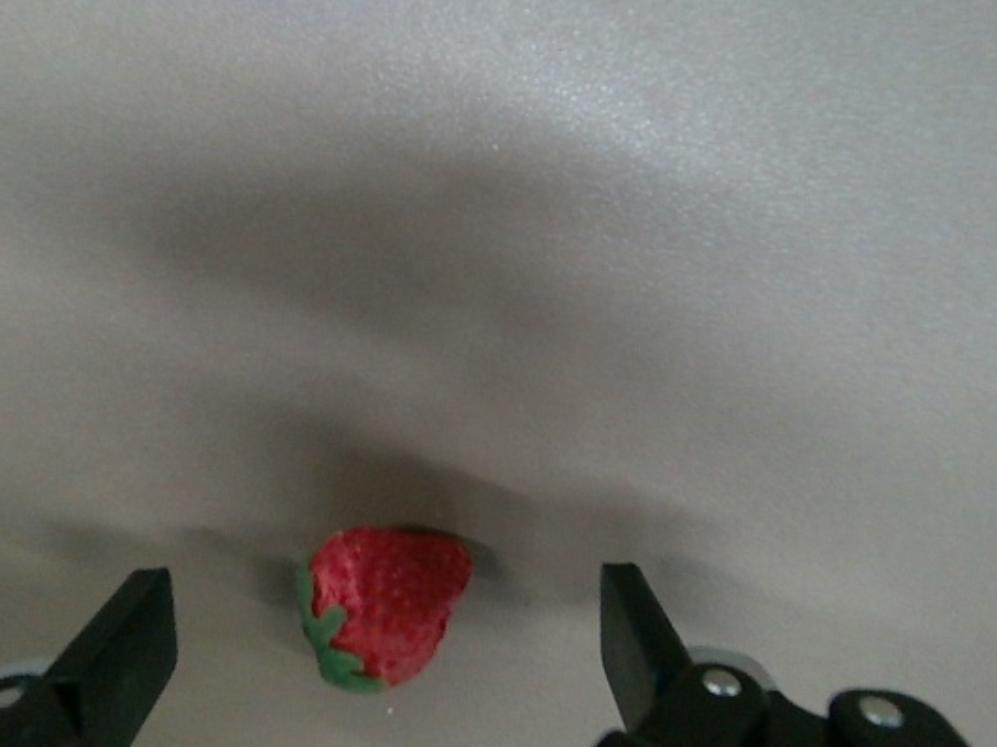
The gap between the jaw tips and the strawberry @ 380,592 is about 2.5 cm.
